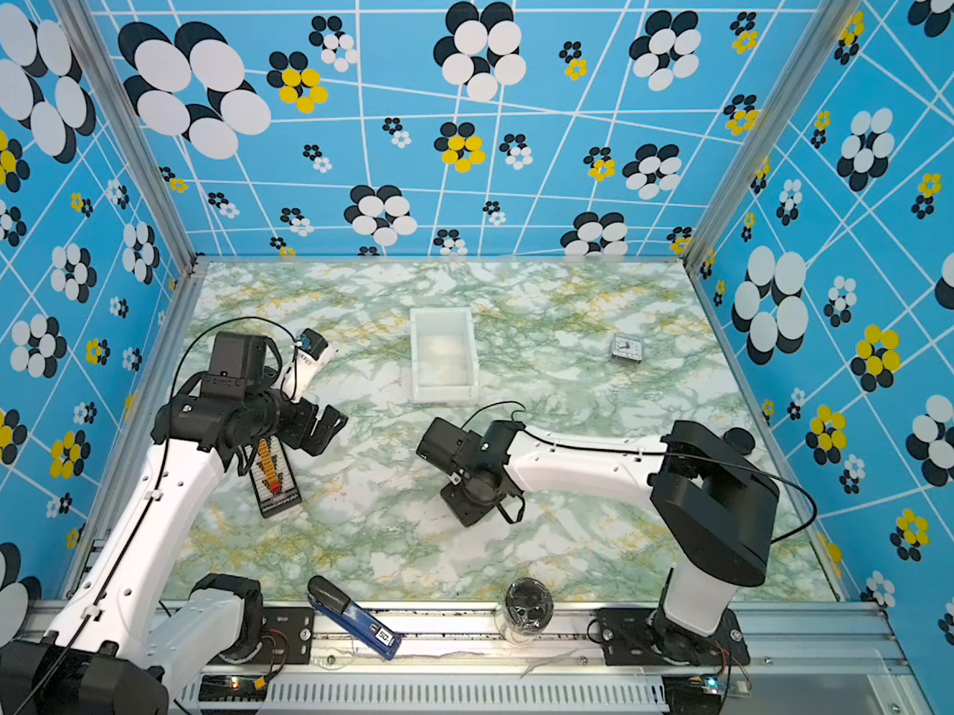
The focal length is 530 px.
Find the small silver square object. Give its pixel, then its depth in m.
(627, 347), 1.042 m
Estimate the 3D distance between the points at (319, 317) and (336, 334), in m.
0.06
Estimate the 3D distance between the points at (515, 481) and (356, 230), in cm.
75.0
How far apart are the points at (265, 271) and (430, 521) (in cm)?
66.1
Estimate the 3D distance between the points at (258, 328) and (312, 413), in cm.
47.9
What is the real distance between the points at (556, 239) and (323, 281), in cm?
55.1
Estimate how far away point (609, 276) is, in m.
1.19
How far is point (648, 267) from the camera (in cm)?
121.0
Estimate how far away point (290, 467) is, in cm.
90.3
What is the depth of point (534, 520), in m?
0.86
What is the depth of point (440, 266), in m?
1.22
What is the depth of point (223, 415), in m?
0.53
